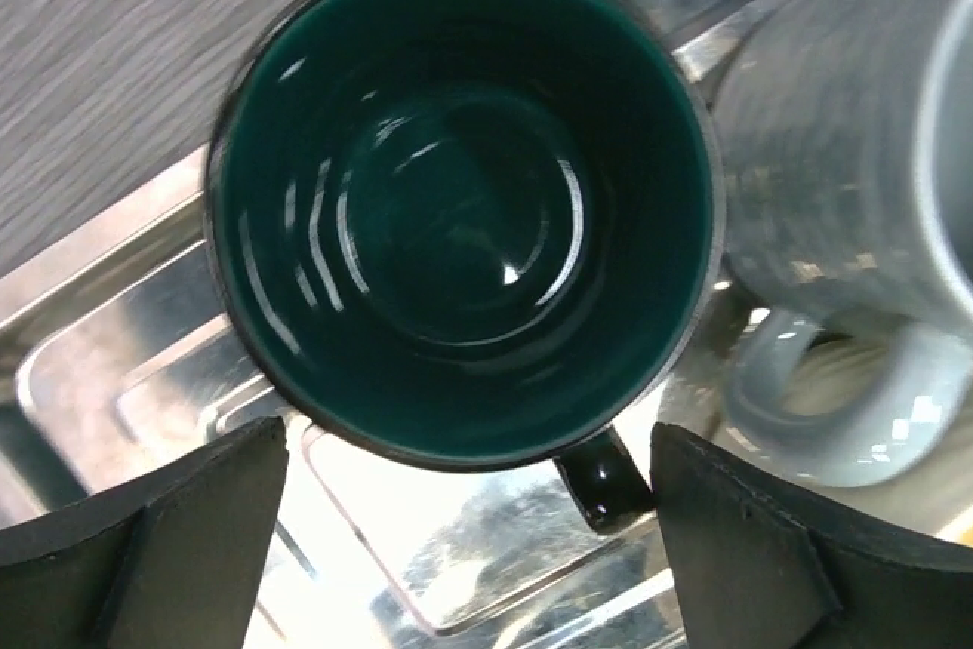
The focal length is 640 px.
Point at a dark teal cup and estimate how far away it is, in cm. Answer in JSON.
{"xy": [465, 203], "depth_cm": 15.4}
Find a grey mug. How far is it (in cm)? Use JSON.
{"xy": [910, 111], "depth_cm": 10.8}
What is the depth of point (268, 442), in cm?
13.8
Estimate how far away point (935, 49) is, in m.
0.103
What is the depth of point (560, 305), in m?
0.150
